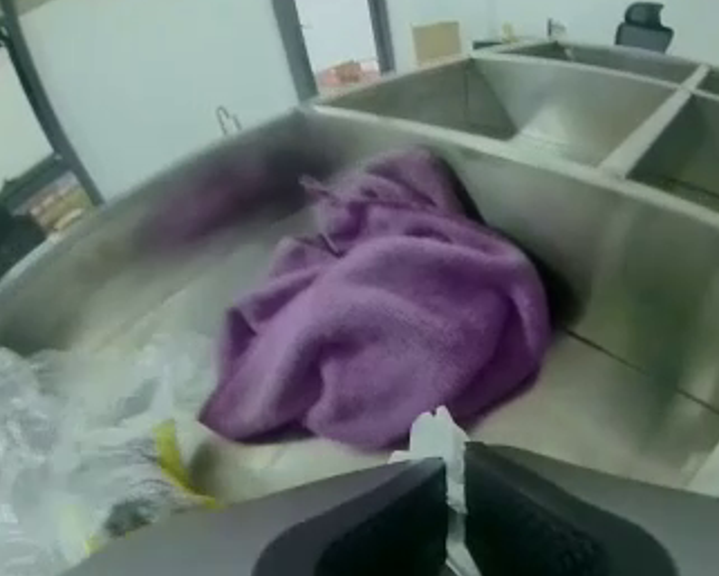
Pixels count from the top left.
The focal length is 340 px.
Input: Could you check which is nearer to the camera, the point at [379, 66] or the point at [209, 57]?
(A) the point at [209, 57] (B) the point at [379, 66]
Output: A
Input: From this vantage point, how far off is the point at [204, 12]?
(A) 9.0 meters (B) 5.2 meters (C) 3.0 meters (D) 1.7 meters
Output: D
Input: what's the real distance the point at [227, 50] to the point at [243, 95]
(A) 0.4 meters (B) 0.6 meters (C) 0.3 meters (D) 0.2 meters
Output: C
